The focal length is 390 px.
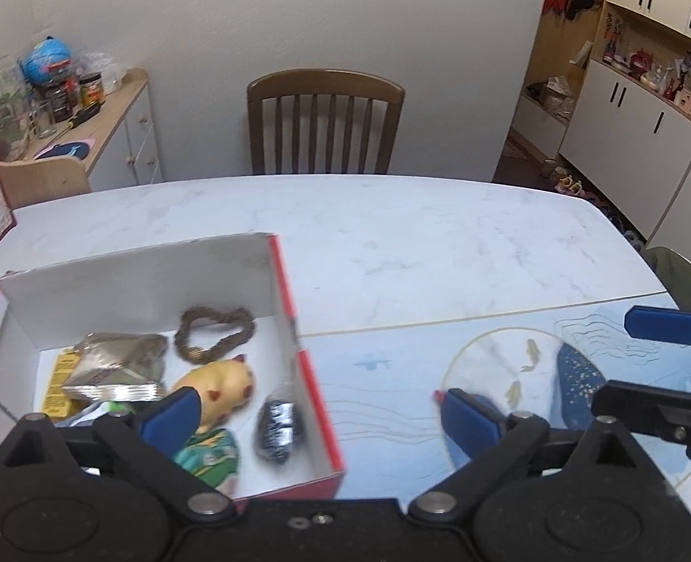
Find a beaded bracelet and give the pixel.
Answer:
(215, 331)

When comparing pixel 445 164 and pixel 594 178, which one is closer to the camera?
pixel 445 164

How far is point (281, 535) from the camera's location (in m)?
0.050

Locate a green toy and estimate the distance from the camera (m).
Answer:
(209, 458), 0.228 m

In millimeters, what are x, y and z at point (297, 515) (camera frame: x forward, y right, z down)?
(55, -8, 39)

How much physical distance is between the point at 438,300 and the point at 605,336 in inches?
9.98

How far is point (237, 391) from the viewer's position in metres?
0.295

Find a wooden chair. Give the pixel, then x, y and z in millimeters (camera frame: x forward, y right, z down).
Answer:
(324,123), at (1119, -59, -482)

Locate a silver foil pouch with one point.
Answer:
(120, 365)

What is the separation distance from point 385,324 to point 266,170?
89.2cm

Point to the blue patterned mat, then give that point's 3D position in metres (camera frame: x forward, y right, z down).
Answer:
[383,378], at (0.363, 0.037, 0.093)

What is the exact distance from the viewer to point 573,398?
366 millimetres

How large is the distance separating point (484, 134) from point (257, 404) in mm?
1369

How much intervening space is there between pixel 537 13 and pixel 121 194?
1399 mm

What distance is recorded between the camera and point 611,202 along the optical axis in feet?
6.647

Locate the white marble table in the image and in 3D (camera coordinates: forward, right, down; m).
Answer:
[435, 228], at (0.544, 0.130, -0.076)

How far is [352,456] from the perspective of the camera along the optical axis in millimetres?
304

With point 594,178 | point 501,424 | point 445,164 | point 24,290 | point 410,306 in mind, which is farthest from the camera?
point 594,178

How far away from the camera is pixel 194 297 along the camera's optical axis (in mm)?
345

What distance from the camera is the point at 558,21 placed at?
7.079ft

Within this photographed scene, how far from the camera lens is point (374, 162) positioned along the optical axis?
1.211 m

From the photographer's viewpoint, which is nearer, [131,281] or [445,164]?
[131,281]

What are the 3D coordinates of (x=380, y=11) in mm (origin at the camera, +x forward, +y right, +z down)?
(954, 117, -809)
